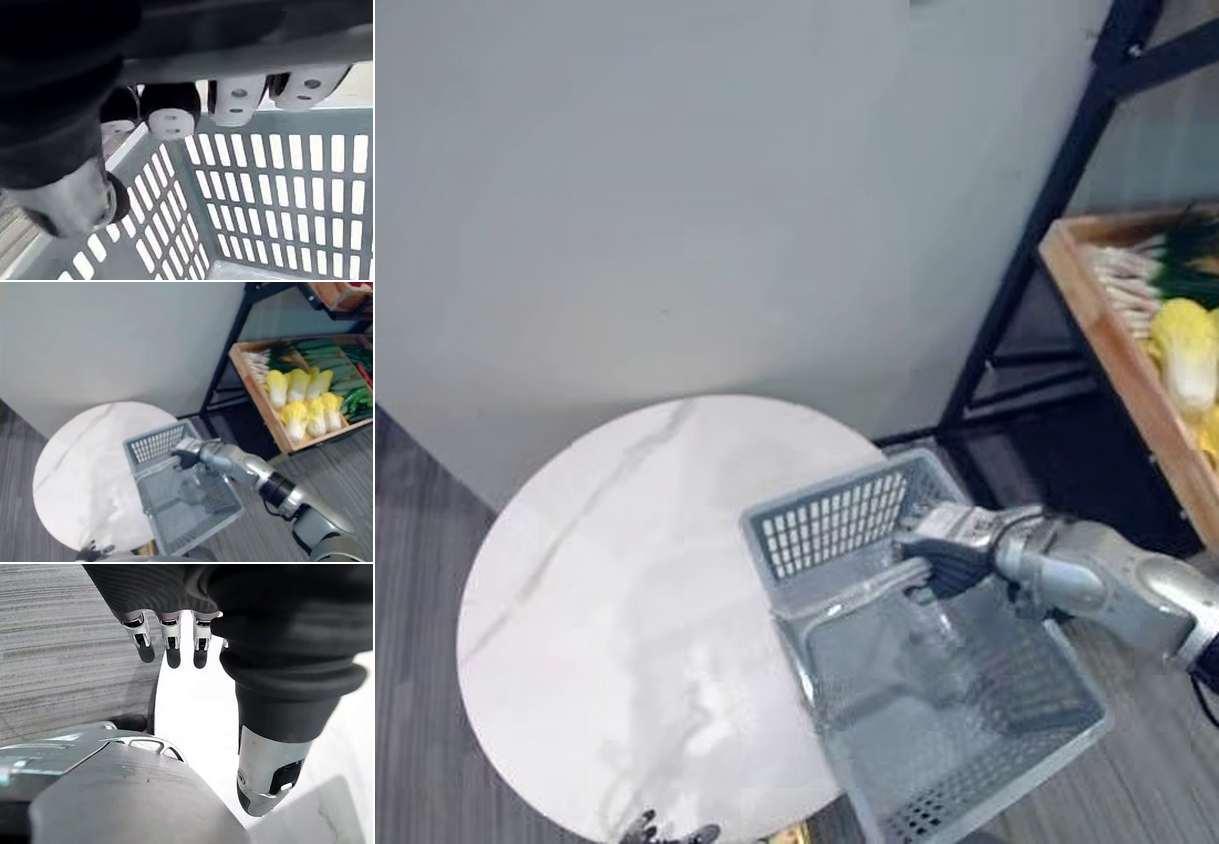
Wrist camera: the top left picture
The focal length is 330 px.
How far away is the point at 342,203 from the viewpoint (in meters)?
0.266

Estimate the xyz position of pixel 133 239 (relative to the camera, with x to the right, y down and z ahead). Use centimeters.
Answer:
(-4.0, 7.5, 25.2)

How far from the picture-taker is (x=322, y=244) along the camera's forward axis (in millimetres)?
299

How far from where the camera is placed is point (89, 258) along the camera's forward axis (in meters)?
0.215

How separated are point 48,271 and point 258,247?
0.210 metres

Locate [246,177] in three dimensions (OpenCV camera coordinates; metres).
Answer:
(0.051, 0.032, 0.287)

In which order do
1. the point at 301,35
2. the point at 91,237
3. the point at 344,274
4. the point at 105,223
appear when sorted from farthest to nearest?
the point at 344,274 > the point at 91,237 > the point at 105,223 > the point at 301,35

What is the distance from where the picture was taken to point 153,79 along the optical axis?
2.88 inches

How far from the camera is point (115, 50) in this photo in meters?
0.062

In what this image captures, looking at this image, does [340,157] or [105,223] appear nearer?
[105,223]

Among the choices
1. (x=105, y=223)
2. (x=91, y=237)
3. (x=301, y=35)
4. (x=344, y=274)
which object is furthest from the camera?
(x=344, y=274)

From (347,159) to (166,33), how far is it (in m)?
0.215

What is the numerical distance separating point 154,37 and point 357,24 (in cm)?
3.6

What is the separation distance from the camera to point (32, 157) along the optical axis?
0.064 meters

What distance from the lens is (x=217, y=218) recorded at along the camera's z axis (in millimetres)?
329

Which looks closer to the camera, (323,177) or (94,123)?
(94,123)

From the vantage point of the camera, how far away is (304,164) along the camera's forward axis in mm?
257

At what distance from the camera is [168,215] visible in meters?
0.289

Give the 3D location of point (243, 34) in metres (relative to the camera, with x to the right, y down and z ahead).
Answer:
(0.010, -0.020, 0.062)

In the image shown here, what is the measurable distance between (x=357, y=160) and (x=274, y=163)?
0.190 feet

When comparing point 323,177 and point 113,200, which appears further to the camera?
point 323,177

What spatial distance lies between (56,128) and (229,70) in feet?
0.119

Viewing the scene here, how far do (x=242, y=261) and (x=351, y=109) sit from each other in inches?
8.10
